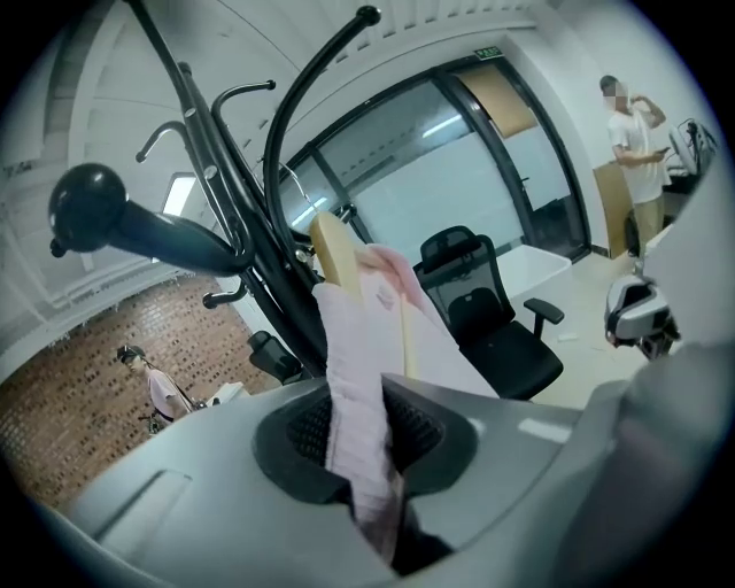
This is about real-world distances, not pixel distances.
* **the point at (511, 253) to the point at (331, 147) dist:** 226 cm
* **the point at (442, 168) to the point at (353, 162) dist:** 93 cm
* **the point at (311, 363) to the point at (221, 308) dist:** 301 cm
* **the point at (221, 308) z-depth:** 224 cm
